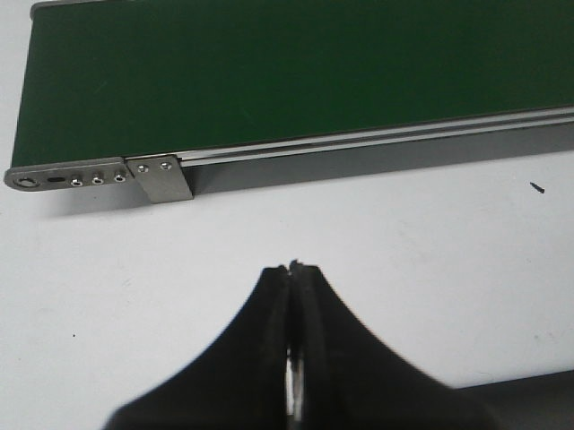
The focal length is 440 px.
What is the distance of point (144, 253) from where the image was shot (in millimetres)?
349

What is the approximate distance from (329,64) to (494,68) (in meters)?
0.13

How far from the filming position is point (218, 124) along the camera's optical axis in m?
0.32

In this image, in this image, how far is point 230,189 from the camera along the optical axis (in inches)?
14.74

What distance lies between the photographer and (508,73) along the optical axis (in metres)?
0.34

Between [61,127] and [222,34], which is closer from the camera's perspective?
[61,127]

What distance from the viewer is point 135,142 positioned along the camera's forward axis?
1.016ft

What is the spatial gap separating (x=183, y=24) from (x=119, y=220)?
167mm

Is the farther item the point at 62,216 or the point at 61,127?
the point at 62,216

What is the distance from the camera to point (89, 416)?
0.982 feet

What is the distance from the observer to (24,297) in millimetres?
333

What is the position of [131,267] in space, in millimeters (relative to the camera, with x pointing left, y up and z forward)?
(121, -54, 344)

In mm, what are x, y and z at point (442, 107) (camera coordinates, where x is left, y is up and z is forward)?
(-113, 65, 325)

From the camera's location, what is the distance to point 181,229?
358 millimetres

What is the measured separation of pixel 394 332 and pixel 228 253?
13.9 centimetres

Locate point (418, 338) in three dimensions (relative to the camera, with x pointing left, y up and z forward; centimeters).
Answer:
(-9.5, -10.3, 32.4)

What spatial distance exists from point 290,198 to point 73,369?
0.20 meters

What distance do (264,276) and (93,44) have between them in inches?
12.48

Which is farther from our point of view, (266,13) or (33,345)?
(266,13)

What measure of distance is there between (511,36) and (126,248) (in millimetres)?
350

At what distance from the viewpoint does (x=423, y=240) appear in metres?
0.36
